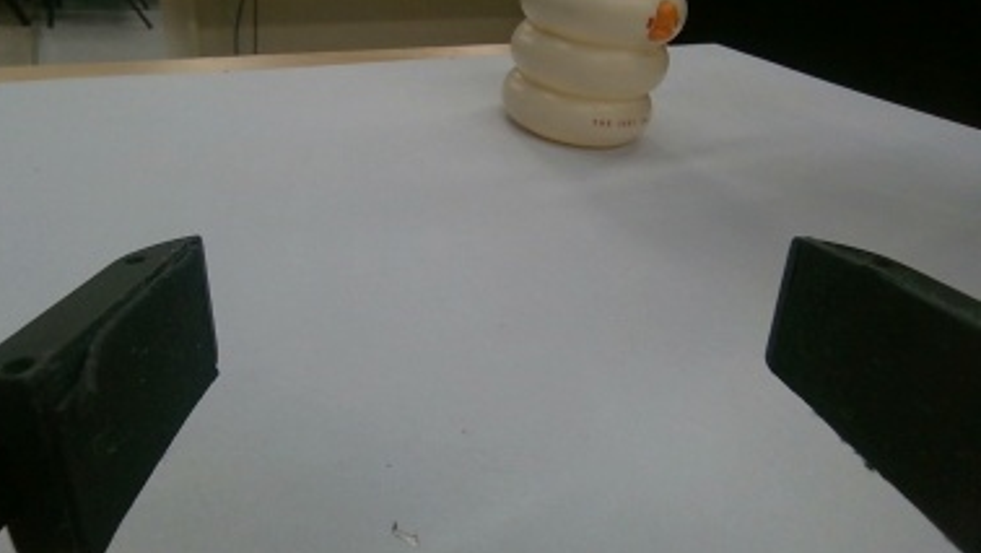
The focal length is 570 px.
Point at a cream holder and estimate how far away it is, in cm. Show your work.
Pixel: (598, 32)
Opposite edges: (511, 42), (665, 69)
Span in the image = √((665 − 511)² + (69 − 42)²) = 156 px
Physical span ≈ 9.7 cm
Depth = focal length × physical span ÷ span in the image = 570 × 9.7 ÷ 156 = 35.4 cm
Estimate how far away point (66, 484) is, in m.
0.06
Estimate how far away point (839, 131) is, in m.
0.47
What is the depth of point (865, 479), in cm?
17.6
